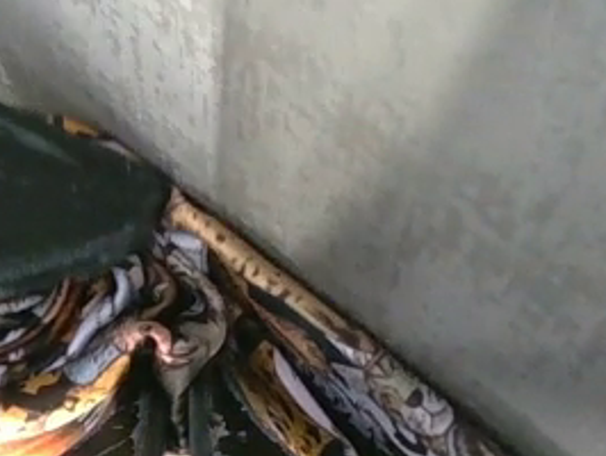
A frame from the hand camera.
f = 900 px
Is the spot at (x=267, y=49) nearer than 2 inches to the camera or not?
[A] Yes
[B] No
B
What's the distance from my viewpoint to the spot at (x=506, y=304)?
[A] 7.4 inches
[B] 3.4 inches
[C] 0.7 inches
[D] 1.5 inches
B
What is the distance between the camera and the spot at (x=326, y=26)?
[A] 3.0 inches
[B] 5.4 inches
A
Can you tell how far the spot at (x=543, y=411) is from the camera?
[A] 3.7 inches
[B] 7.1 inches
A
